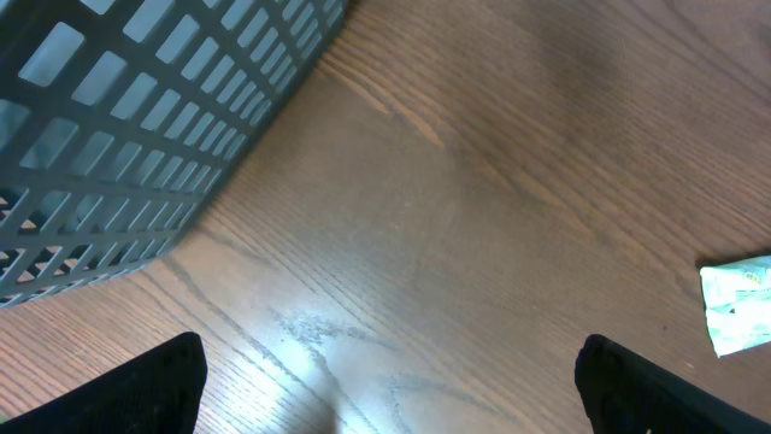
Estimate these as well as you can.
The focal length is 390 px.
What's the left-right separation from the fingertips to the teal wipes packet?
A) right: 0.317m
B) left: 0.317m
A)
How far ahead of the fingertips is the teal wipes packet, measured along the gripper's pointing direction?
A) 0.452m
B) 0.221m
C) 0.108m
D) 0.053m
B)
